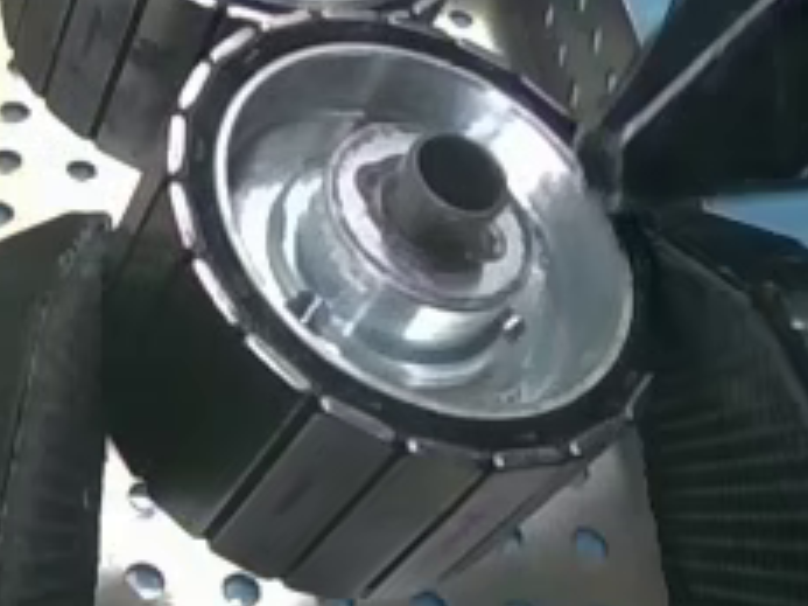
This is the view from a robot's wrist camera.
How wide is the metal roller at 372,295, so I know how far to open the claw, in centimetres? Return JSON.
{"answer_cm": 3.6}
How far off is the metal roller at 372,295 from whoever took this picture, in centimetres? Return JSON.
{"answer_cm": 9.1}
